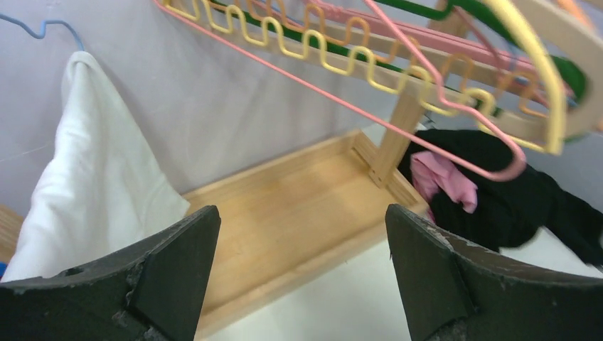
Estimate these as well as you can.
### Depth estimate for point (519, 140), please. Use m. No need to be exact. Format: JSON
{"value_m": 0.24}

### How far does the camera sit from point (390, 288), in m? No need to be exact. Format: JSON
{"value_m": 0.53}

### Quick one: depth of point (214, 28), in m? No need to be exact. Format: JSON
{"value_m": 0.35}

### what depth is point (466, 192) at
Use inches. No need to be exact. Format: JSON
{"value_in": 21}

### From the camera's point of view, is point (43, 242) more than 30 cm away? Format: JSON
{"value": false}

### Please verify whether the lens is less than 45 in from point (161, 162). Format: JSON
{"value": true}

